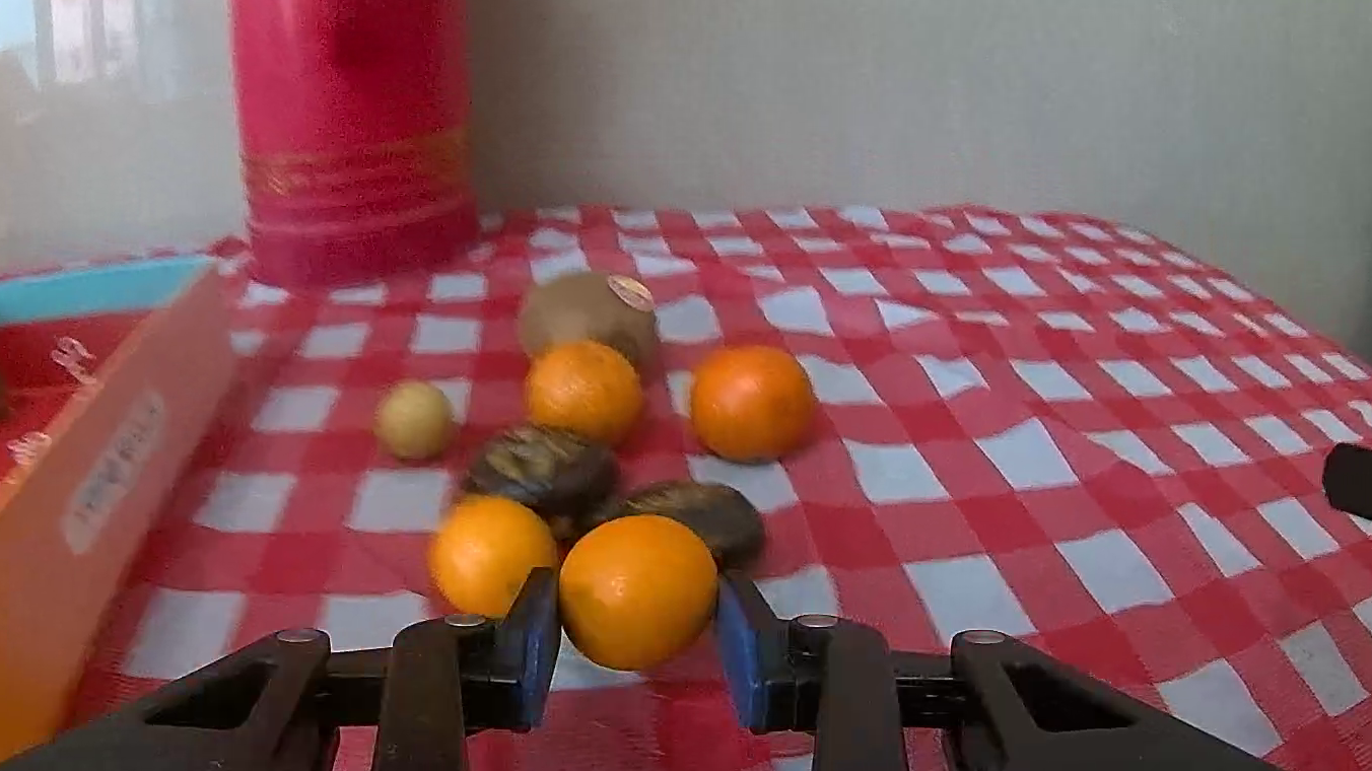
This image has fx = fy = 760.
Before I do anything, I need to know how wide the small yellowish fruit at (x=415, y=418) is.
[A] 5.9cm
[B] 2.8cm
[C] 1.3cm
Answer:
B
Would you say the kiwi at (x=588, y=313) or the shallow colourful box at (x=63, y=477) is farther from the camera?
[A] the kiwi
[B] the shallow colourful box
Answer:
A
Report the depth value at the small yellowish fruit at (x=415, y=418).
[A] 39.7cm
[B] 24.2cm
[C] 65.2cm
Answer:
B
